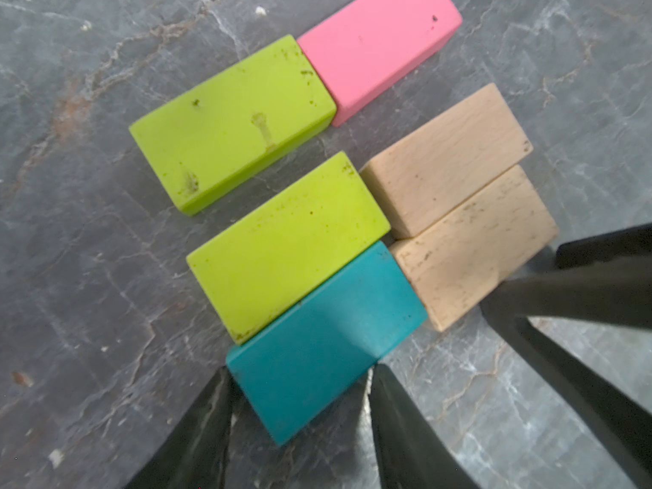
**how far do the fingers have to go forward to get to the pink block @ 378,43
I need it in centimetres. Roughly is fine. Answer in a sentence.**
The approach depth from the fingertips to the pink block @ 378,43 is about 6 centimetres.

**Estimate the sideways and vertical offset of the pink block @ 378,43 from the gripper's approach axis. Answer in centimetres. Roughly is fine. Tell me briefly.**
Shift 3 centimetres right and 10 centimetres up.

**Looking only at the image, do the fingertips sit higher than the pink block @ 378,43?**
No.

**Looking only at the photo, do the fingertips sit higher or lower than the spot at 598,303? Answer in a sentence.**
The fingertips are lower in the photo.

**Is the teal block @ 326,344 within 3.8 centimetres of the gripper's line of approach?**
Yes.

